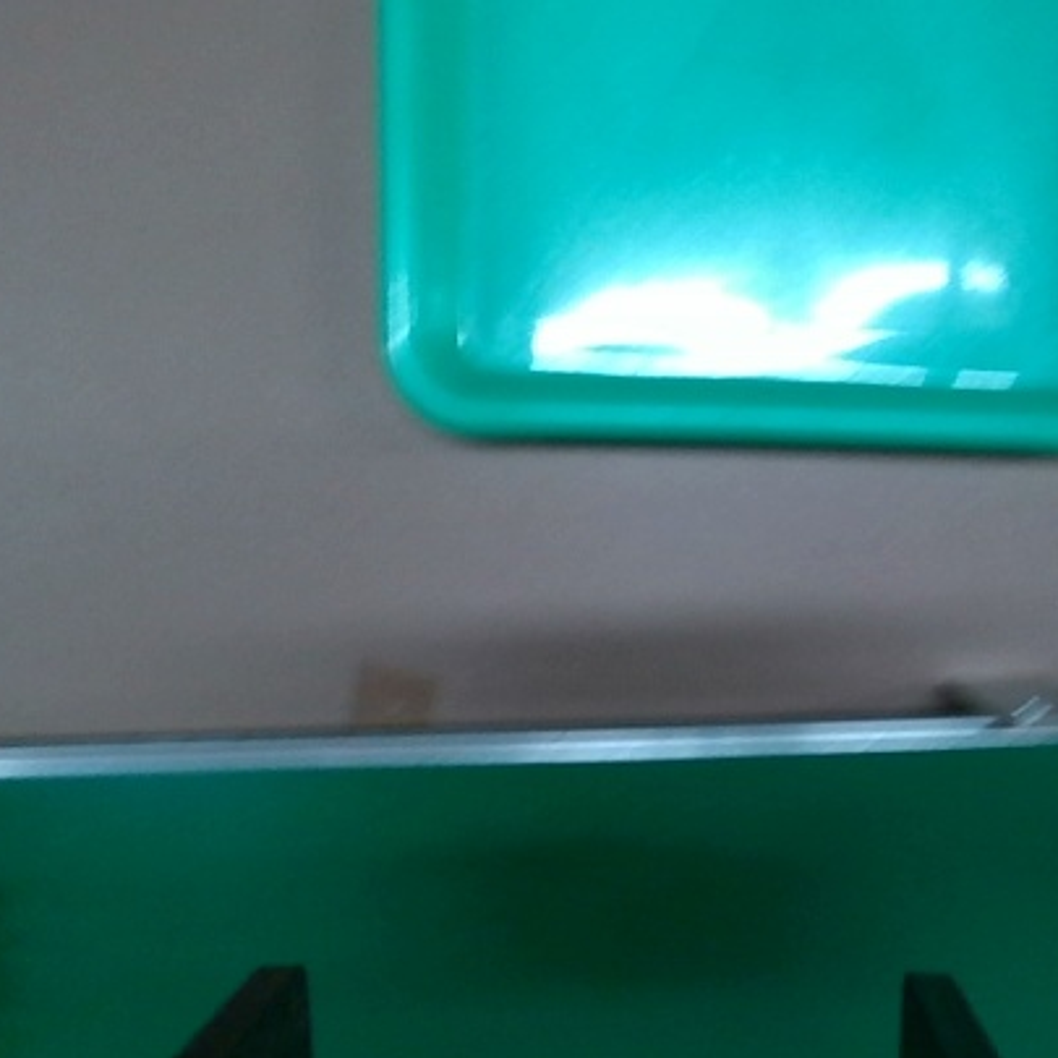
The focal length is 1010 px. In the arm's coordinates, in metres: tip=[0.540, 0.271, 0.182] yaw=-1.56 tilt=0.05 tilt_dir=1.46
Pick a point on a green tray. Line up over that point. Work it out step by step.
Green tray: pixel (790, 236)
Spot straight below the gripper: (657, 800)
Offset right in the picture ≈ 0.042 m
Offset up in the picture ≈ 0.167 m
Picture right, in the arm's axes = (cos(yaw), sin(yaw)) = (cos(-1.56), sin(-1.56)) = (0.011, -1.000)
Picture up, in the arm's axes = (-sin(yaw), cos(yaw)) = (1.000, 0.011)
Move = offset right * picture right + offset up * picture up = 0.042 * (0.011, -1.000) + 0.167 * (1.000, 0.011) = (0.167, -0.040) m
New position = tip + move = (0.540, 0.271) + (0.167, -0.040) = (0.707, 0.231) m
Length of the move = sqrt(0.167^2 + (-0.040)^2) = 0.172 m
Lined up already (within 0.02 m)? 0.172 >= 0.02, so no
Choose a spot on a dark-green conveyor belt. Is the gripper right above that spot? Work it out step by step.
Dark-green conveyor belt: pixel (620, 967)
Spot straight below the gripper: (657, 800)
Offset right in the picture ≈ -0.012 m
Offset up in the picture ≈ -0.050 m
Picture right, in the arm's axes = (cos(yaw), sin(yaw)) = (cos(-1.56), sin(-1.56)) = (0.011, -1.000)
Picture up, in the arm's axes = (-sin(yaw), cos(yaw)) = (1.000, 0.011)
Move = offset right * picture right + offset up * picture up = -0.012 * (0.011, -1.000) + (-0.050) * (1.000, 0.011) = (-0.050, 0.011) m
New position = tip + move = (0.540, 0.271) + (-0.050, 0.011) = (0.490, 0.282) m
Length of the move = sqrt((-0.050)^2 + 0.011^2) = 0.051 m
Lined up (within 0.02 m)? 0.051 >= 0.02, so no
